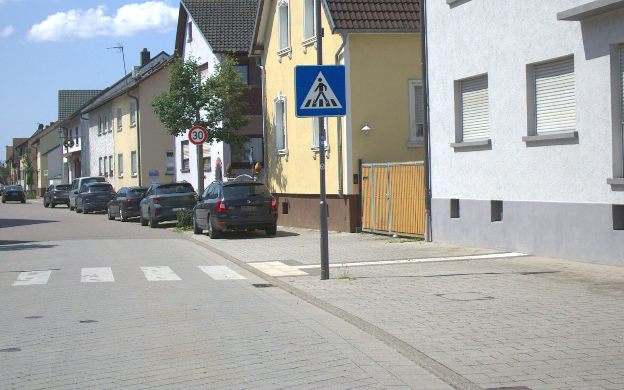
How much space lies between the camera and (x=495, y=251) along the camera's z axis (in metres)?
20.5

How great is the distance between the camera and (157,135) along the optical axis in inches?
2337

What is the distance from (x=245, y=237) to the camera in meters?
28.7

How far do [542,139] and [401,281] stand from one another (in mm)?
4534

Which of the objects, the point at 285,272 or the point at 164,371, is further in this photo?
the point at 285,272

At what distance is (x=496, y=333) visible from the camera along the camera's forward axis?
10409 millimetres

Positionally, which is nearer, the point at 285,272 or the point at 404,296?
the point at 404,296

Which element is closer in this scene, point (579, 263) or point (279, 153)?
point (579, 263)

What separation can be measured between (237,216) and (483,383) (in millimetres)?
20476

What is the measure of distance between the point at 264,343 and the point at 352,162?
1881cm

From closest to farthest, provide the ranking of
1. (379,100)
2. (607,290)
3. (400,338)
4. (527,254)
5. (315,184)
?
(400,338) → (607,290) → (527,254) → (379,100) → (315,184)

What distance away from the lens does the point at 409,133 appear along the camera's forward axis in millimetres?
28682

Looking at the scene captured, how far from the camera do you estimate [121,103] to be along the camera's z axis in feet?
228

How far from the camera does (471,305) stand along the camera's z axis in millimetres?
12613

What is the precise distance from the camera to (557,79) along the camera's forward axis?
1871cm

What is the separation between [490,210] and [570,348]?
38.9 ft

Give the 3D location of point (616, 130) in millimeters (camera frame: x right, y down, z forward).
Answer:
(4534, -898, 16495)

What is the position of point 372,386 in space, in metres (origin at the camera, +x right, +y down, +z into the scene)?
(0.45, 1.41, 8.09)

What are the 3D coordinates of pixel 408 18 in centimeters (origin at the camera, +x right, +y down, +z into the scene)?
(254, -439, 2860)

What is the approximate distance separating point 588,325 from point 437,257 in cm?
916

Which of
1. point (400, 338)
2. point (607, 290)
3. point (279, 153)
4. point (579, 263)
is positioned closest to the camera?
point (400, 338)

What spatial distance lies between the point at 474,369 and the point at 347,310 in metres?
4.01

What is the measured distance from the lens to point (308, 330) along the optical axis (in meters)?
11.0
